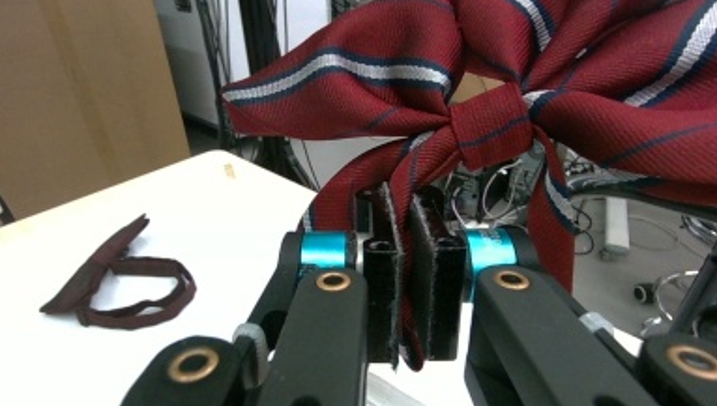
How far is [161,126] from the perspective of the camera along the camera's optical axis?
182.1cm

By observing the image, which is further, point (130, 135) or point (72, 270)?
point (130, 135)

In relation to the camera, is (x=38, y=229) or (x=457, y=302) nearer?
(x=457, y=302)

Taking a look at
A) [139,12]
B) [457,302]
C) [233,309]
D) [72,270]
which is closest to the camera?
[457,302]

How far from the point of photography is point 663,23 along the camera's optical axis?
82mm

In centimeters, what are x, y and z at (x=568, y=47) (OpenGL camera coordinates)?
(4.5, 3.3, -8.7)

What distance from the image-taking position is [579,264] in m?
1.351

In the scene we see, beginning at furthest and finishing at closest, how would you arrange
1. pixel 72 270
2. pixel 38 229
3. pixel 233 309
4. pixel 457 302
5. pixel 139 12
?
1. pixel 139 12
2. pixel 38 229
3. pixel 72 270
4. pixel 233 309
5. pixel 457 302

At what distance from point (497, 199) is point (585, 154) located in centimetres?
164.7

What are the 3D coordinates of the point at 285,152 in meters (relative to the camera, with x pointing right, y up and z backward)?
(-0.269, 0.186, -1.495)

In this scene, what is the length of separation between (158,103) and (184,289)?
1691 mm

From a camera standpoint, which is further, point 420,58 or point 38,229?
point 38,229

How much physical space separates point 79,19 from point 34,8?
5.28 inches

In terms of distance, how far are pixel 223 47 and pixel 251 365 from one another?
1.350 meters

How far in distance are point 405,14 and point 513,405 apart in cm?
8.3

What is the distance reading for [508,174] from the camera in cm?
160.0

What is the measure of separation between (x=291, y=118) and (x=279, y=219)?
364 mm

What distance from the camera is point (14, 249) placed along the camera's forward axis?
42.7cm

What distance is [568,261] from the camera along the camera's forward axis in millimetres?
94

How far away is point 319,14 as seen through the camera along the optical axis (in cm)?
229.8

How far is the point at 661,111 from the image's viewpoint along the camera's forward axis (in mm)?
81

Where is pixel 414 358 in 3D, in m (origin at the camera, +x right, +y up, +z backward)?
(0.013, -0.037, -0.096)

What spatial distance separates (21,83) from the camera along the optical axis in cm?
140.5
